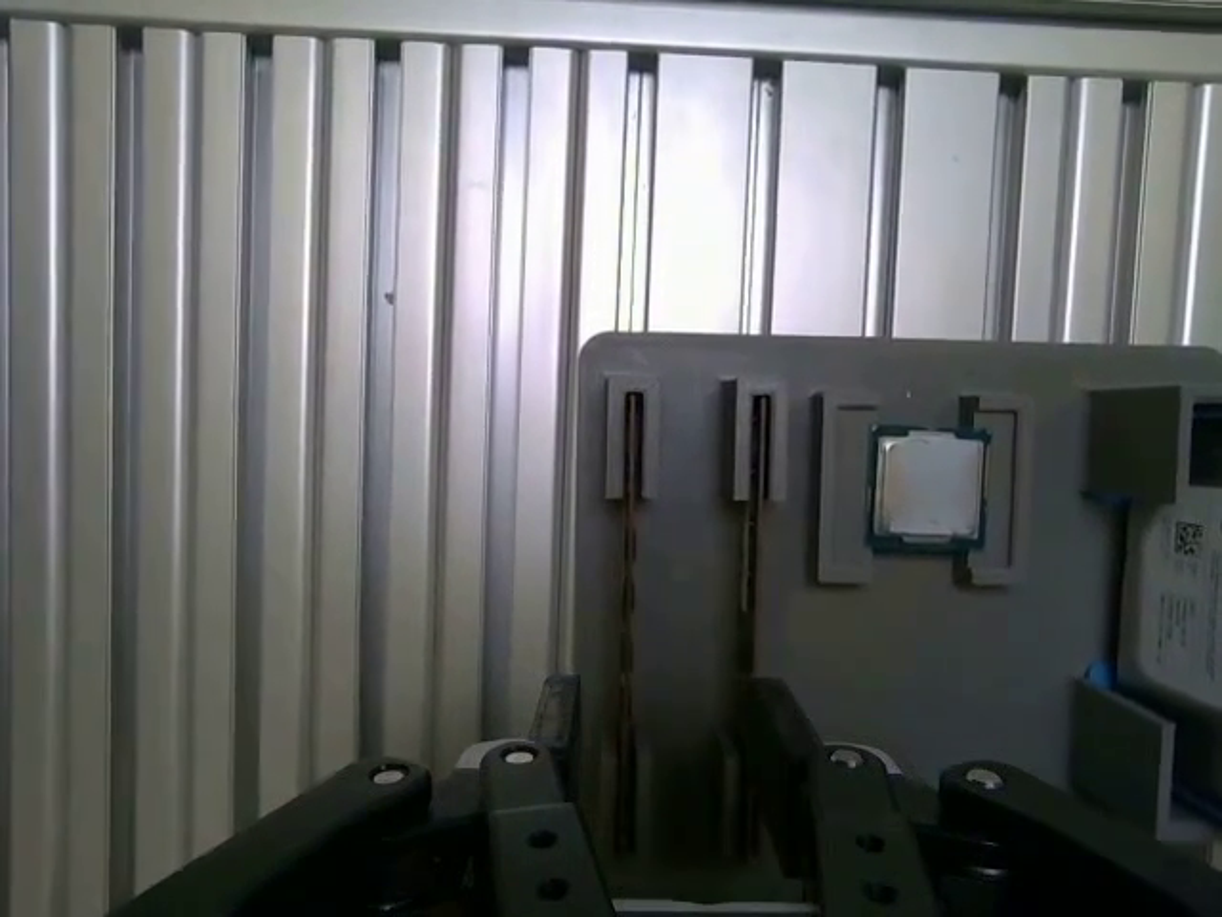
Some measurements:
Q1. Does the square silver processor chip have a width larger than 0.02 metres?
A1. Yep

